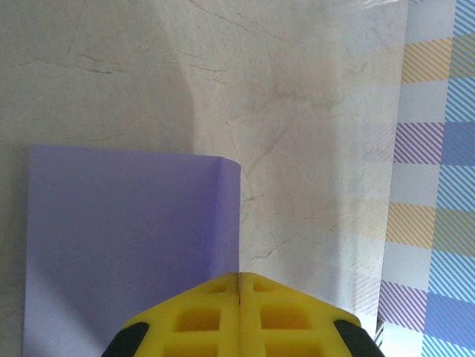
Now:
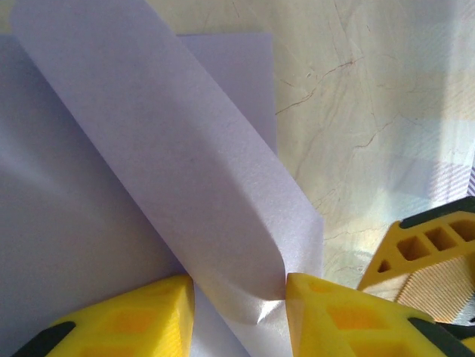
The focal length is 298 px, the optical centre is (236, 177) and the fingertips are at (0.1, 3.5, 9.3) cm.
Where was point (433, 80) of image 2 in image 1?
[330, 210]
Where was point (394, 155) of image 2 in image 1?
[293, 266]
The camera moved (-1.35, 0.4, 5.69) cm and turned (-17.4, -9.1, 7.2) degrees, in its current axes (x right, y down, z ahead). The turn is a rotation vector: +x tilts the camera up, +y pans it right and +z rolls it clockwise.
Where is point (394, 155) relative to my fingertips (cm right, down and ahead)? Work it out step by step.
In image 1: (293, 266)
Lens distortion: small
With the camera's turn undone = (293, 266) rotated by (17.4, 9.1, -7.2) degrees = (346, 164)
Parallax in x = 346 - 394 = -48 px
Pixels from centre = 346 - 236 = 110 px
Depth = (focal length × move right - pixels from centre × move ahead) / parallax = (298 × (-1.35) - 110 × 5.69) / (-48) = (-402.3 - 625.9) / (-48) = -1028.2 / (-48) = 21.4 cm
Right of the camera = (x - centre x) × depth / focal length = (394 - 236) × 21.4 / 298 = 11.3 cm
Down from the camera = (y - centre y) × depth / focal length = (155 - 177) × 21.4 / 298 = -1.6 cm
From the fingertips = (right, down, depth) - fingertips = (11.3, -1.6, 21.4) - (0.1, 3.5, 9.3) = (11.2, -5.1, 12.1) cm
Between the fingers? no
